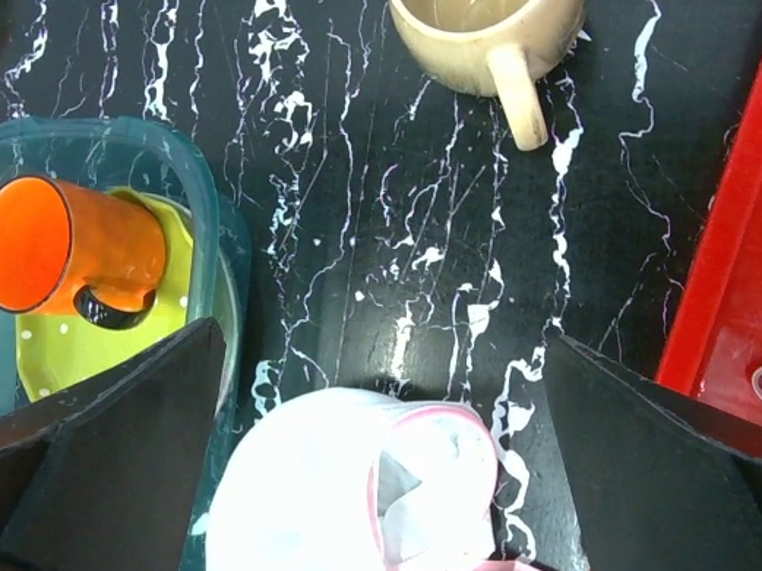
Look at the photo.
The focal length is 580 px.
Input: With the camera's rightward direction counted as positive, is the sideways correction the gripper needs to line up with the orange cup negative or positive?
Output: Negative.
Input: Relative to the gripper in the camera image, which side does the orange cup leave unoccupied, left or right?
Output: Right.
